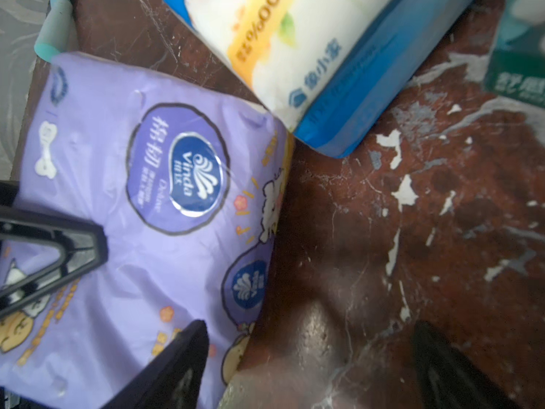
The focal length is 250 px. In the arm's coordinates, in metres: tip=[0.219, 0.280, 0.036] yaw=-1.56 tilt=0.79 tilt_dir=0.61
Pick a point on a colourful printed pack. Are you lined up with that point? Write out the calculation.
Colourful printed pack: pixel (152, 156)
Where the gripper would land if it went straight down: (336, 313)
Offset right in the picture ≈ -0.048 m
Offset up in the picture ≈ 0.062 m
Picture right, in the arm's axes = (cos(yaw), sin(yaw)) = (cos(-1.56), sin(-1.56)) = (0.011, -1.000)
Picture up, in the arm's axes = (-sin(yaw), cos(yaw)) = (1.000, 0.011)
Move = offset right × picture right + offset up × picture up = -0.048 × (0.011, -1.000) + 0.062 × (1.000, 0.011) = (0.061, 0.049) m
Target = tip + move = (0.219, 0.280) + (0.061, 0.049) = (0.280, 0.329) m
Distance to move = √(0.061² + 0.049²) = 0.078 m
Lined up (within 0.02 m)? 0.078 ≥ 0.02, so no
